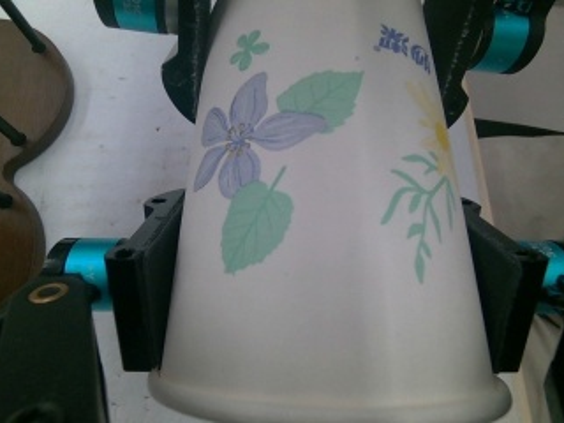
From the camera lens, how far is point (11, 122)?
218mm

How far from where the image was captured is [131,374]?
19.3 cm

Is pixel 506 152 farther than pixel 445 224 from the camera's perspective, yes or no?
Yes

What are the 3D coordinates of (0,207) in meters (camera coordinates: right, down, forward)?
(-0.152, -0.002, 0.201)

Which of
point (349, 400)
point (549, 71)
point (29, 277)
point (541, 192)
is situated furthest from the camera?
point (549, 71)

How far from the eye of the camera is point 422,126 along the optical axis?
0.063 metres

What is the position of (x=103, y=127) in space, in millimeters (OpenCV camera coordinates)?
(-111, -52, 234)

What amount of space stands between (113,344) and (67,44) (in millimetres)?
197

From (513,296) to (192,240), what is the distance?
0.183 ft

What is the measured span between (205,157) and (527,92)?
114.4cm

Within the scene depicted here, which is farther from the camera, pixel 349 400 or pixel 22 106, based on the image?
pixel 22 106

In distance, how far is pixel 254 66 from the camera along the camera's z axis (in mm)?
63

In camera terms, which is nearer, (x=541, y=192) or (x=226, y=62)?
(x=226, y=62)

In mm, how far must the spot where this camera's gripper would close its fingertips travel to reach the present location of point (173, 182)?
136

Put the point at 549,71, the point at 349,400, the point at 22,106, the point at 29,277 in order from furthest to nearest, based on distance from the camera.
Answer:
the point at 549,71 → the point at 22,106 → the point at 29,277 → the point at 349,400

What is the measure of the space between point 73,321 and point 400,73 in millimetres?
67

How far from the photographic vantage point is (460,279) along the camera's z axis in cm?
6.2

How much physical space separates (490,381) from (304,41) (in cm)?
6.2

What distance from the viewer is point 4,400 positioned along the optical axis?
4.7cm

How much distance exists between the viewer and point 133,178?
226 millimetres

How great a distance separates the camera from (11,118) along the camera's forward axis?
21.8 centimetres

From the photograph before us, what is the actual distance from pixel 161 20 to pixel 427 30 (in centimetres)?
5.4

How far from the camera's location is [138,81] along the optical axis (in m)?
0.246

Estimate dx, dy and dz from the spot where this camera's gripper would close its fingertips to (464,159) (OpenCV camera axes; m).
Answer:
(0.109, -0.041, 0.132)

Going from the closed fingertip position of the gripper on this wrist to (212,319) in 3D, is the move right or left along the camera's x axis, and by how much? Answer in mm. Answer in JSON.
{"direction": "left", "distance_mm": 18}

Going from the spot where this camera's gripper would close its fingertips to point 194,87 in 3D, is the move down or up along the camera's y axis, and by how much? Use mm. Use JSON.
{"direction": "up", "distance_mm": 34}

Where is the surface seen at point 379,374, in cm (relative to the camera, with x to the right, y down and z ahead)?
(1.3, 2.2, 5.1)
